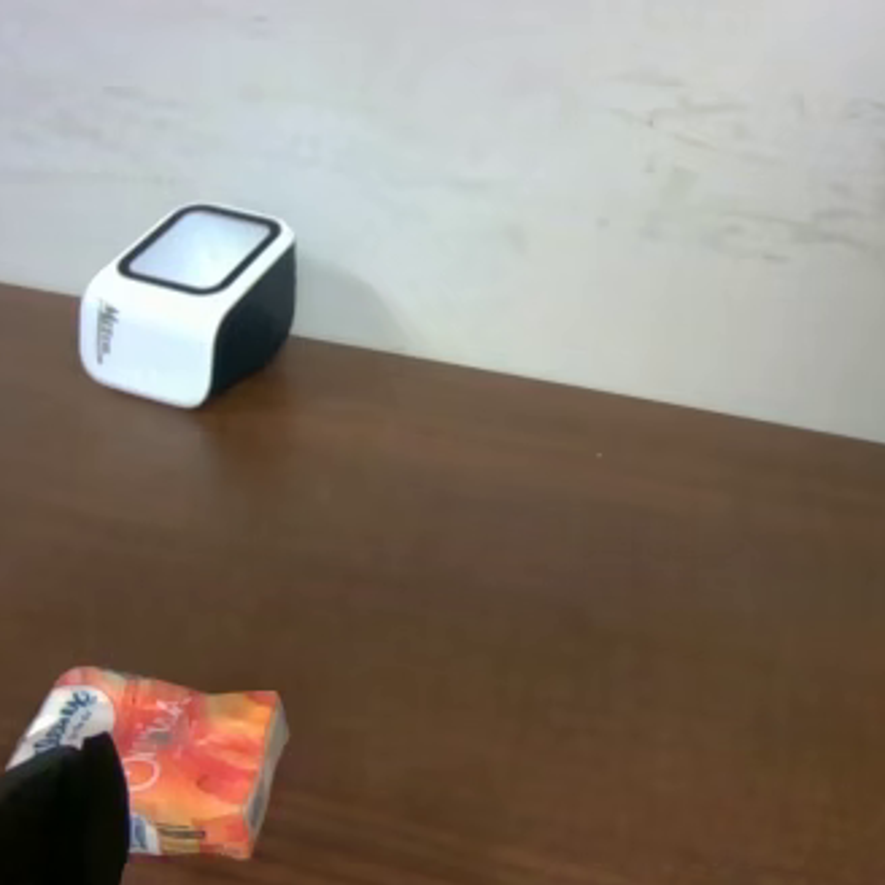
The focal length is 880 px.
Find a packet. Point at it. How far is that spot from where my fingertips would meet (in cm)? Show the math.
Where the fingertips would meet: pixel (535, 804), depth ≈ 9.5 cm
Packet: pixel (201, 740), depth ≈ 27.5 cm
Forward = object depth − fingertip depth = 27.5 − 9.5 = 18.0 cm
Right of the fingertips ≈ -10.6 cm
Down from the fingertips ≈ 4.7 cm
Total distance = √(forward² + right² + down²) = √(18.0² + (-10.6)² + 4.7²) = 21.4 cm
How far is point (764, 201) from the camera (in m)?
0.557
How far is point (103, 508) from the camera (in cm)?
42.3
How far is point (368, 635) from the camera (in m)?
0.371
